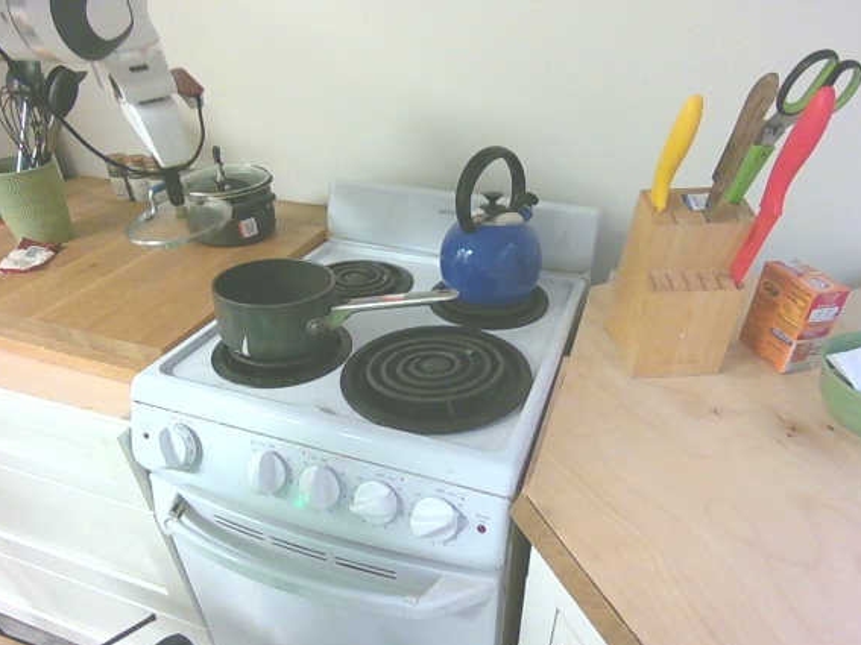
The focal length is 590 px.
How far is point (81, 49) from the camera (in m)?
0.612
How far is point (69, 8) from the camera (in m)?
0.584
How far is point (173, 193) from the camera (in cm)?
85.2
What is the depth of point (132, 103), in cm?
69.7
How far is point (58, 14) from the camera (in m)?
0.581
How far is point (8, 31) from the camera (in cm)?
59.8
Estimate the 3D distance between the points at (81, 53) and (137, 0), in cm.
11.5
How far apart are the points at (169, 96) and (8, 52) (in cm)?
15.9
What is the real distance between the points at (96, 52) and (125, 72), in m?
0.066
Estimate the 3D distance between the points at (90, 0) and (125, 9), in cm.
4.9
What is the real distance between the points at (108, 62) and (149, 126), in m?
0.084
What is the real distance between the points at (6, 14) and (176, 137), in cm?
19.0
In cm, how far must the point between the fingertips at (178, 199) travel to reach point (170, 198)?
1.7
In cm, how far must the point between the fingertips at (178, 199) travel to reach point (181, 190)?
2.1
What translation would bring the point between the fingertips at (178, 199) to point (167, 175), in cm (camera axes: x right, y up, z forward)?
0.4, 2.2, -4.3
